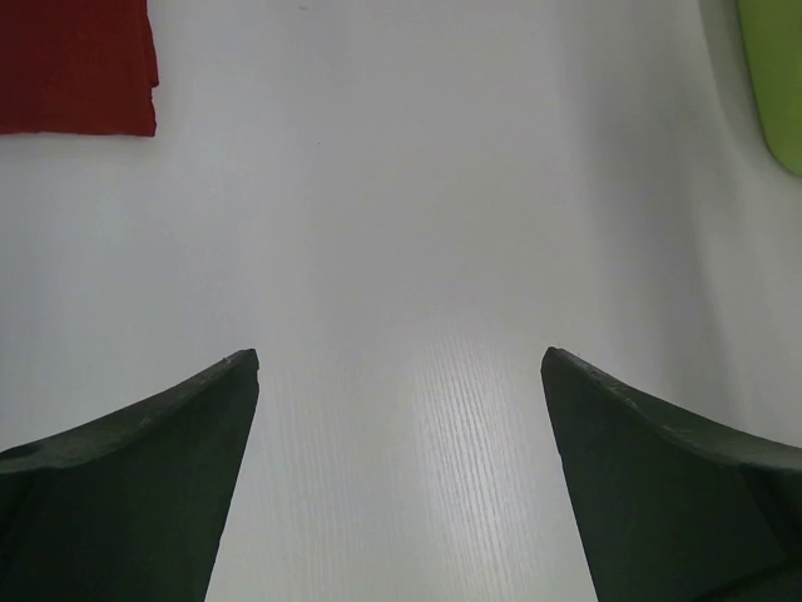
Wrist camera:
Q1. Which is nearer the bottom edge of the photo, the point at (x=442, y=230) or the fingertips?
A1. the fingertips

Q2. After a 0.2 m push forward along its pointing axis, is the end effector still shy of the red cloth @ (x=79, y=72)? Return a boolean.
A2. true

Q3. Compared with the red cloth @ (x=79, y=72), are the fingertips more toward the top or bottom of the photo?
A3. bottom

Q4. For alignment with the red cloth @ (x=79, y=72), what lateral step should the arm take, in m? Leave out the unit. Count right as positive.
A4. -0.215

